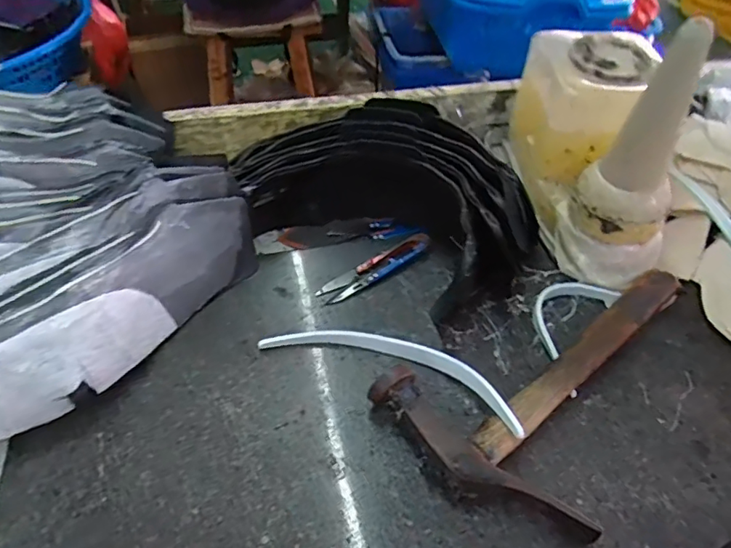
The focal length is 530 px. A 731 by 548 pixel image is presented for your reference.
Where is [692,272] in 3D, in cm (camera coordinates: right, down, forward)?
(26.1, -0.1, 42.7)

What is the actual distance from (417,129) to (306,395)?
239mm

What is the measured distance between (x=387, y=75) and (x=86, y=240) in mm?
1031

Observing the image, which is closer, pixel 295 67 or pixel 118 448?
pixel 118 448

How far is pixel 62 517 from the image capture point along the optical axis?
0.312 meters

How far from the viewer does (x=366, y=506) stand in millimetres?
318

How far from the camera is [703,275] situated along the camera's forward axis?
0.422m

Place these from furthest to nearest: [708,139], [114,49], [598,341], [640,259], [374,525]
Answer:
[114,49], [708,139], [640,259], [598,341], [374,525]

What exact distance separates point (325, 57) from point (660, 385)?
168.4 cm

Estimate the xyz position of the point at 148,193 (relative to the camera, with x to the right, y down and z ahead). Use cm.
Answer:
(-15.8, -5.8, 38.8)

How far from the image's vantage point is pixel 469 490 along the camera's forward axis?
307mm

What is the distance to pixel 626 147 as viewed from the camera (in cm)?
36.9

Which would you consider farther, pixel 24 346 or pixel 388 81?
pixel 388 81

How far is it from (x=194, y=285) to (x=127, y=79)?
1.470 meters

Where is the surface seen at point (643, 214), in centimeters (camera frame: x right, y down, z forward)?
(20.0, -4.3, 38.5)

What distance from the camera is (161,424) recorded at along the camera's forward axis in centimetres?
35.0

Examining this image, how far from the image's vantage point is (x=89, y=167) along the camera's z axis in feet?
1.536

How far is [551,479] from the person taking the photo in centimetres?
33.0

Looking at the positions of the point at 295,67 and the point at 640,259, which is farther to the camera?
the point at 295,67

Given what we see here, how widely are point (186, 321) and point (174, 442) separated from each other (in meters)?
0.093

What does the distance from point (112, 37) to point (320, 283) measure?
1425 millimetres

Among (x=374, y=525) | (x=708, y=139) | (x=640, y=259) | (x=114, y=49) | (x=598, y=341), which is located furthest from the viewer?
(x=114, y=49)

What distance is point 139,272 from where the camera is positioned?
0.370 meters
